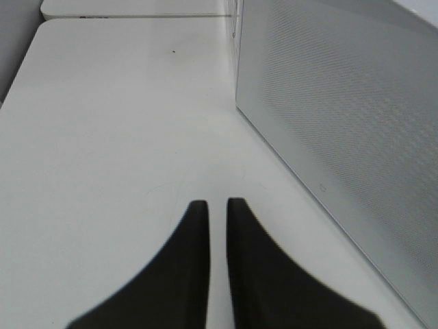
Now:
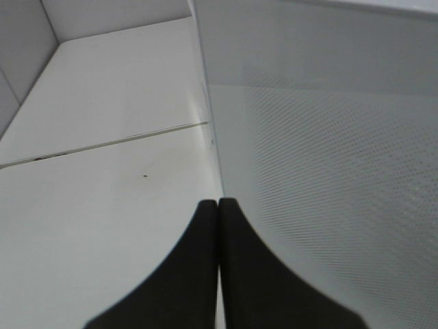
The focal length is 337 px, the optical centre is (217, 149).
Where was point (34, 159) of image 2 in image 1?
[80, 16]
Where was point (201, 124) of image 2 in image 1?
[225, 16]
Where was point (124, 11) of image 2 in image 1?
out of view
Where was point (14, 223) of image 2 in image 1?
[68, 67]
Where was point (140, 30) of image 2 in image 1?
out of view
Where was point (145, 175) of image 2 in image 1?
[174, 51]
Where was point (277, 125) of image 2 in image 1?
[286, 36]
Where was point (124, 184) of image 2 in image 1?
[156, 55]
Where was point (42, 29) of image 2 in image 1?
out of view
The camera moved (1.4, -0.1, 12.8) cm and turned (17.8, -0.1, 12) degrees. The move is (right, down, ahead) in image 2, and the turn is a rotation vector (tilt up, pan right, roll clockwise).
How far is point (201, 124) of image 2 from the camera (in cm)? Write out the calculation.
Same point in image 1: (225, 16)
Lens distortion: small
Corrected for the turn = (225, 16) rotated by (-17.8, 0.1, -12) degrees = (210, 127)
Disparity in x = 210 − 201 = 9 px, too small to triangulate
Depth by eye ≈ 57.7 cm
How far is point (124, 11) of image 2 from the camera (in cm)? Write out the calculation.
Same point in image 1: out of view, so can't triangulate
Depth by eye ≈ 105.4 cm
